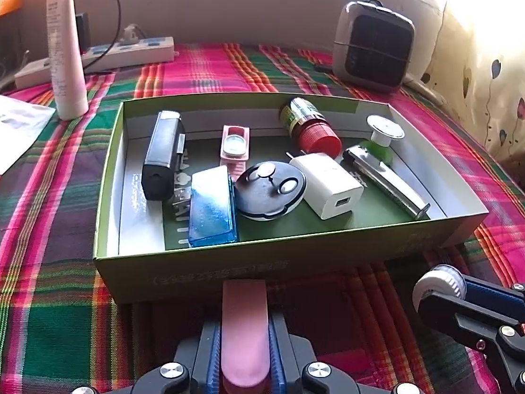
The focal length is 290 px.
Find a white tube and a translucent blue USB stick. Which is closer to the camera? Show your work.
White tube: at (66, 71), depth ≈ 19.7 cm
Translucent blue USB stick: at (211, 208), depth ≈ 14.4 cm
Depths: 14.4 < 19.7
Answer: translucent blue USB stick
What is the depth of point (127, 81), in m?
0.294
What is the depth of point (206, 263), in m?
0.113
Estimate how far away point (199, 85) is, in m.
0.291
